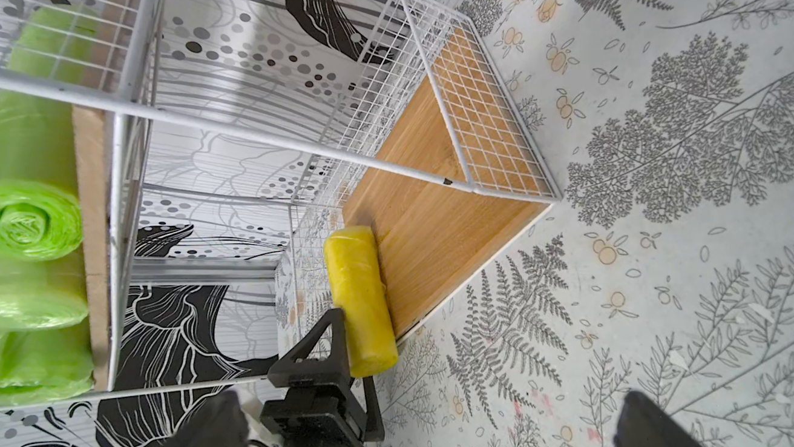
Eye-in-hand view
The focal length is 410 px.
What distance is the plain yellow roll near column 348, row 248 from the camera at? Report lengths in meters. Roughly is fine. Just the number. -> 0.43
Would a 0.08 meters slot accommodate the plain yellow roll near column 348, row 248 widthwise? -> yes
